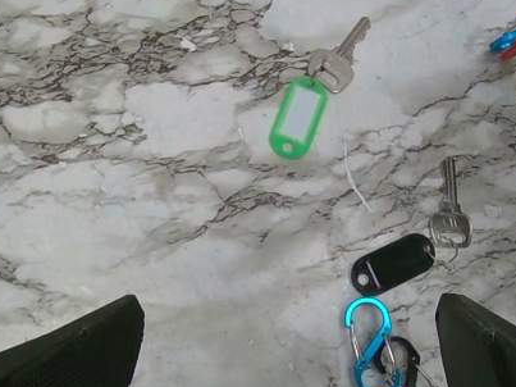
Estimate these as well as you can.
Camera stays still; the bare silver key at (451, 227) moves. Right or left to be horizontally centred?
left

Given that the green key at (302, 105) won't move, must the blue clip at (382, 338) go left or right to reach it?
left

